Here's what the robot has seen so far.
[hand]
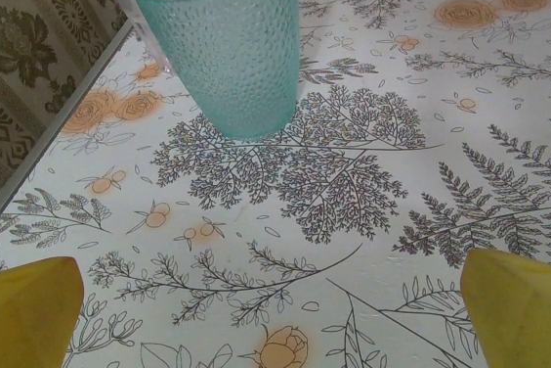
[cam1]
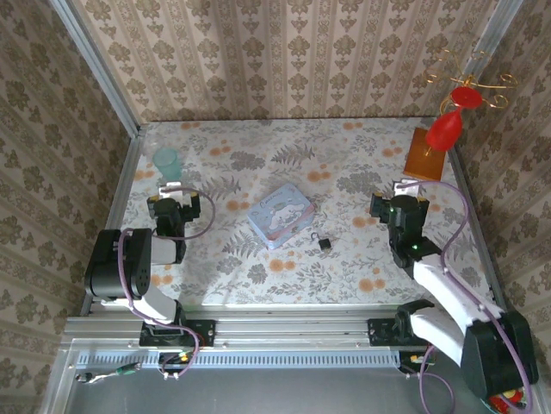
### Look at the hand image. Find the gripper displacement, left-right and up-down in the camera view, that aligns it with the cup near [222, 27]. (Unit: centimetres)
Left 1.9 cm; up 4.3 cm.

